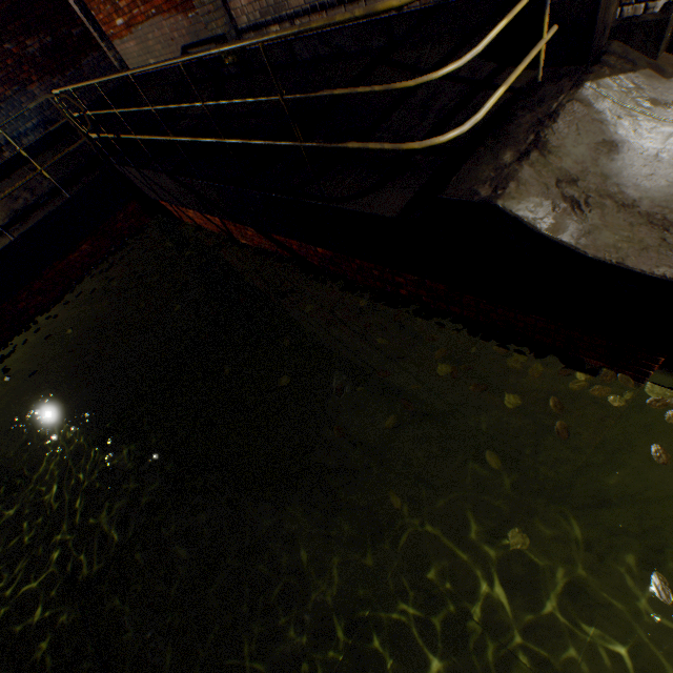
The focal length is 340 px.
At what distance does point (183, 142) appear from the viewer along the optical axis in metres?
6.08

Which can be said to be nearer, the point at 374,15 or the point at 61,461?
the point at 374,15

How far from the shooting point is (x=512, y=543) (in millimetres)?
2322

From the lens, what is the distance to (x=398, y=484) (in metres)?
6.31

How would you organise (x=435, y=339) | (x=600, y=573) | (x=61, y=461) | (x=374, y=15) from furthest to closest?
(x=61, y=461), (x=600, y=573), (x=435, y=339), (x=374, y=15)

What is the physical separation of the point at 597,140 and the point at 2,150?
34.6 ft

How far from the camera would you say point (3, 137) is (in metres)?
7.16

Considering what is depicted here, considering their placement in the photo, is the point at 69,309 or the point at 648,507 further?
the point at 69,309

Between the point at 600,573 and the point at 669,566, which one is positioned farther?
the point at 600,573

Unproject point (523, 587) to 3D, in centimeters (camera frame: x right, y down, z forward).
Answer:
(276, 370, 497)

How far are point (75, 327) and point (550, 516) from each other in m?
9.73

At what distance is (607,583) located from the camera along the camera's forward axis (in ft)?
14.9

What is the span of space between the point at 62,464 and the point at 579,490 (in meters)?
12.3

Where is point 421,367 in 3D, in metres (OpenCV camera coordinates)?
(1.31, 0.48, 5.20)

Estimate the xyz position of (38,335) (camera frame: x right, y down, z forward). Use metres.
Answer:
(-6.21, -0.01, 7.00)

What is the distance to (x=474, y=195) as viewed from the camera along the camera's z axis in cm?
225

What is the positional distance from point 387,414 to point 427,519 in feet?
6.37

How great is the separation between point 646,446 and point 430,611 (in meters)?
4.03

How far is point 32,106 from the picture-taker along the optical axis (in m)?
5.80

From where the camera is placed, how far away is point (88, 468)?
8797 mm

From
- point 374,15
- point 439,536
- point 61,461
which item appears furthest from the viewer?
point 61,461

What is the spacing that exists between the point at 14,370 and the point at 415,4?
9211mm

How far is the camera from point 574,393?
3309mm
